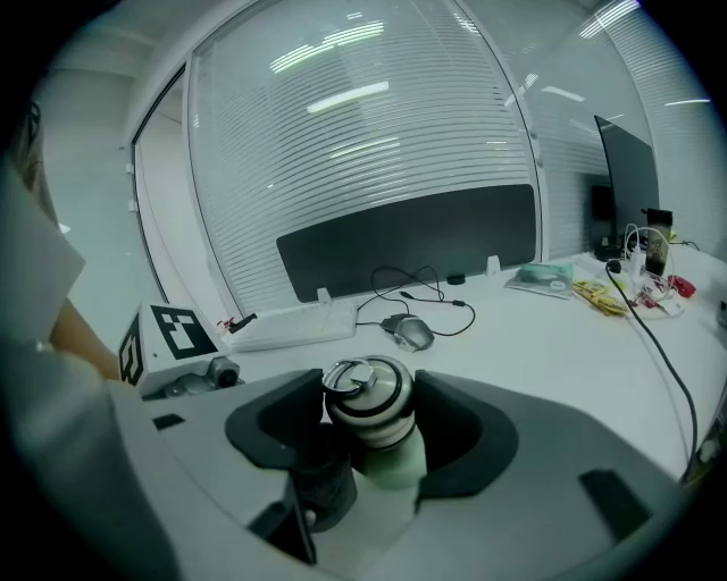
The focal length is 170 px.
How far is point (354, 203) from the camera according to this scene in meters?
0.49

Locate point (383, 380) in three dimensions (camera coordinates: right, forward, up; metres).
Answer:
(0.009, 0.084, -0.048)

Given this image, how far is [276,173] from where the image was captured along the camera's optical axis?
0.47 m

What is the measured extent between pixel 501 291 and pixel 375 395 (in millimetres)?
441

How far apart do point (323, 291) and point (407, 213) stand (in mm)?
351

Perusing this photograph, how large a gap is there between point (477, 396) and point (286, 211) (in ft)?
2.10

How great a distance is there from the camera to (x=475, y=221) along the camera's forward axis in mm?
408

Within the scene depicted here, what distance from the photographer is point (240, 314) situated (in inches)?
28.55

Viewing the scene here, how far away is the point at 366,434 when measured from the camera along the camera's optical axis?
0.235ft

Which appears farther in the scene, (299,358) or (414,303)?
(414,303)

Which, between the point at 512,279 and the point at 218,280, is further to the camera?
the point at 218,280

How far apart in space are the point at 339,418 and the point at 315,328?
13.24 inches

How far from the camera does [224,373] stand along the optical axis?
10.9 cm

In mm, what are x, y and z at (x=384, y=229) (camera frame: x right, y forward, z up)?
(51, 456, 165)

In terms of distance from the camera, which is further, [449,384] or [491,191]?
[491,191]

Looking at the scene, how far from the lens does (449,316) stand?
0.34 m

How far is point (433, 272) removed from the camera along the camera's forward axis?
488 millimetres
